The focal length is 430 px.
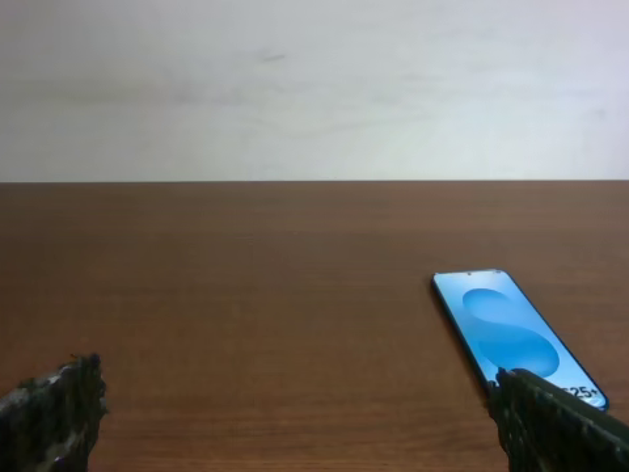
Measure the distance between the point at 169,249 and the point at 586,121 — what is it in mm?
575

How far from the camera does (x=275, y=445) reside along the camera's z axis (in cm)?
26.7

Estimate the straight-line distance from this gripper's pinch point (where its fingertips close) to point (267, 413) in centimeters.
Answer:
21.2

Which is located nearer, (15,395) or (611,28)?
(15,395)

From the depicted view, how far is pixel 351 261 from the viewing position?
44.6 centimetres

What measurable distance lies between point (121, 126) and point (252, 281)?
1.100ft

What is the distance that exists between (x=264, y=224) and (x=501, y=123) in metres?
0.356

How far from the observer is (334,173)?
2.055 ft

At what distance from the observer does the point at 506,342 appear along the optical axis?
33.3 centimetres

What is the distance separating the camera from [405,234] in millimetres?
495

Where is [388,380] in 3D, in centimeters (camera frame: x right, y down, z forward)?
(5.4, 10.6, 31.1)

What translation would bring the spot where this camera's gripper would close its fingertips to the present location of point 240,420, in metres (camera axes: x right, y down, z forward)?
(-0.047, 0.089, 0.187)

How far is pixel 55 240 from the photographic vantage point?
48.8 cm

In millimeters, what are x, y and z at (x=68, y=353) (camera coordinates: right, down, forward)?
(-197, 94, 335)

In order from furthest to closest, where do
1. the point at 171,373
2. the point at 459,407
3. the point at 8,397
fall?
the point at 171,373 → the point at 459,407 → the point at 8,397

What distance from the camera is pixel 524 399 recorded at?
0.291 feet

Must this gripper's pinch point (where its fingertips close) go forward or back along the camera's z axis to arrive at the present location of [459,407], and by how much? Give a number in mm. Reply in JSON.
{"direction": "forward", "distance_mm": 196}

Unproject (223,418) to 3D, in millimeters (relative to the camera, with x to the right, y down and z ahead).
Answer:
(-61, 123, 283)

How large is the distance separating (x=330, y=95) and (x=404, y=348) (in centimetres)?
36.4

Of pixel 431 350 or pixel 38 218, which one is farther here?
pixel 38 218

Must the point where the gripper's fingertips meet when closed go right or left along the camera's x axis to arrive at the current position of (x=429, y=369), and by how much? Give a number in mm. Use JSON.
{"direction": "right", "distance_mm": 89}

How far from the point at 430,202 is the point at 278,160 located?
0.221m

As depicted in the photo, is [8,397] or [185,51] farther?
[185,51]

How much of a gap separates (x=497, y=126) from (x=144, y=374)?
1.755 ft

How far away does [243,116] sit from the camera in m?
0.583

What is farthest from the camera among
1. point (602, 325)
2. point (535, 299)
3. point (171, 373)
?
point (535, 299)

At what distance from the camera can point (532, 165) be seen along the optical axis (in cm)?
62.2
